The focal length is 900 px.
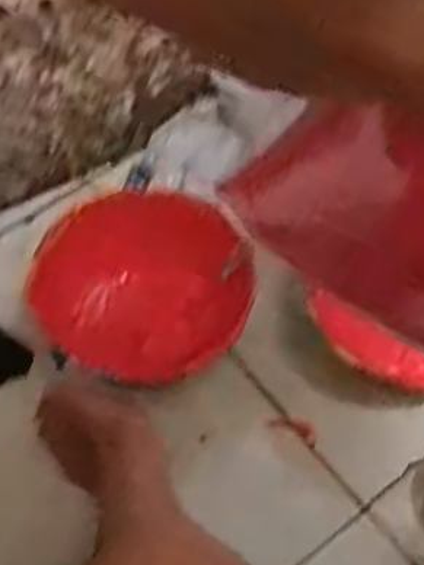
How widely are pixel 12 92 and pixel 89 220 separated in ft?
0.400

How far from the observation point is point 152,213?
2.523 feet

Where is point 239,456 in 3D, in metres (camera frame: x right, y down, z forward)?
(0.022, 0.137, 0.718)

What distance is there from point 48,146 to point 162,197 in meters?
0.117

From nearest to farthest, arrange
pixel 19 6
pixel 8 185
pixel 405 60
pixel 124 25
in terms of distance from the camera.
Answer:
pixel 405 60, pixel 19 6, pixel 124 25, pixel 8 185

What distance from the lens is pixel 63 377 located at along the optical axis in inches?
27.66

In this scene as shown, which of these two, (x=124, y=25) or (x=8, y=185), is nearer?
(x=124, y=25)

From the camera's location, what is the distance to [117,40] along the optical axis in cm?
74.4

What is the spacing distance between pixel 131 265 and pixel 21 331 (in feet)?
0.365

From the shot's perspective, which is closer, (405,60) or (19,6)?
(405,60)

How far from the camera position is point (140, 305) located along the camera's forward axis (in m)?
0.773

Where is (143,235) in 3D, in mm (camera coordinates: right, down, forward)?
(-58, -41, 771)

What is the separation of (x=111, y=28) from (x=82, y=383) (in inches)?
11.26

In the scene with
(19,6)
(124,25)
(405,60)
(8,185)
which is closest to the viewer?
(405,60)

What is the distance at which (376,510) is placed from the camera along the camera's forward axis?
0.698m

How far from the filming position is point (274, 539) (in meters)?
0.686

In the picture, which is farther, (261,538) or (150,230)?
(150,230)

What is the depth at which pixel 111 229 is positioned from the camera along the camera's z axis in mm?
768

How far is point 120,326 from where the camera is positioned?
0.771 m

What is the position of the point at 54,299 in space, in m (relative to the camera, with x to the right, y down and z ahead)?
(-0.132, 0.014, 0.767)

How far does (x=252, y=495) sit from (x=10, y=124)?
35.9 cm

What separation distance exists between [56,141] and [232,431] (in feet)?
0.976

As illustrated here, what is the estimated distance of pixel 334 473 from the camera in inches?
28.30
